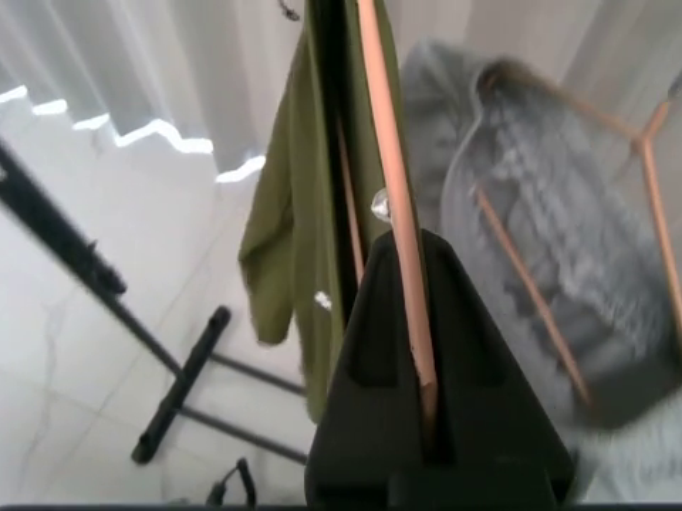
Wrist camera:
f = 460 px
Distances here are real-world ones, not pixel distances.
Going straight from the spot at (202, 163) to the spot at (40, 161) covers 0.50 meters.
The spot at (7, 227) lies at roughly 1.36 meters from the camera.
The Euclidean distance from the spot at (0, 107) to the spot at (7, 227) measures 0.51 meters.
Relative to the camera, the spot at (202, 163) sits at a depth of 1.50 meters.
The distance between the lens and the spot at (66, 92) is 1.48 meters.
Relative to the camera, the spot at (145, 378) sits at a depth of 1.16 meters.
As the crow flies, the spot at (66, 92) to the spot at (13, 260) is 0.55 meters.
